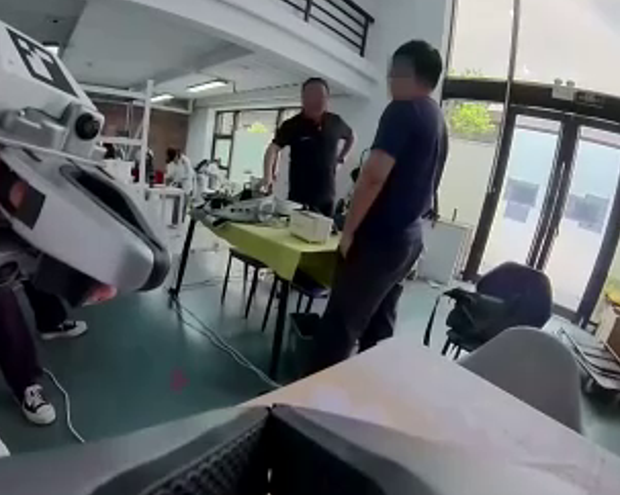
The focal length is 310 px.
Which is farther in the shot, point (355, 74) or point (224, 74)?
point (224, 74)

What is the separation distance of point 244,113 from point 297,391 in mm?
6391

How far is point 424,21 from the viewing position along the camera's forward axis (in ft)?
12.82

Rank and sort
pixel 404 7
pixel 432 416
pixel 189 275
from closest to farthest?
pixel 432 416 < pixel 189 275 < pixel 404 7

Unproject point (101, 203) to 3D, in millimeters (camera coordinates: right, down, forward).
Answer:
(-104, -23, 135)

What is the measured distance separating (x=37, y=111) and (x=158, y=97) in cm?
657.3

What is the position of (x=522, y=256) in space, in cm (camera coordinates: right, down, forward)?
(286.9, 10.5, 380.1)

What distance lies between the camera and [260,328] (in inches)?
82.59

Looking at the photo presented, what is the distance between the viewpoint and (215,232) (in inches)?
69.29

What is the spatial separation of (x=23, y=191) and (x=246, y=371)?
169.7 centimetres

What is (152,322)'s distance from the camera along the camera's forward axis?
187.2cm

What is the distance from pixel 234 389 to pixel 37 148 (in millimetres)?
1576

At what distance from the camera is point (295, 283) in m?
1.71

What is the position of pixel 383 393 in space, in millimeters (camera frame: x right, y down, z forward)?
(134, 257, 513)

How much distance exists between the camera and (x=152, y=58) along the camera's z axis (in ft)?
13.47

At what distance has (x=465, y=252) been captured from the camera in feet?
13.69

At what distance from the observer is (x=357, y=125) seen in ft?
15.52

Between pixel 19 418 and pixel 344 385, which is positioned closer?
pixel 344 385

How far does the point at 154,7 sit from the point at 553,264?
525.2 centimetres

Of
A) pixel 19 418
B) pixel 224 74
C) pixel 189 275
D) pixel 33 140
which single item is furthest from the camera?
pixel 224 74

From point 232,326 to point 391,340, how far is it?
1564 mm

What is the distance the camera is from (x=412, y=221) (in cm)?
116.1

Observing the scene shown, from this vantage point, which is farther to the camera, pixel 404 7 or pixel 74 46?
pixel 404 7
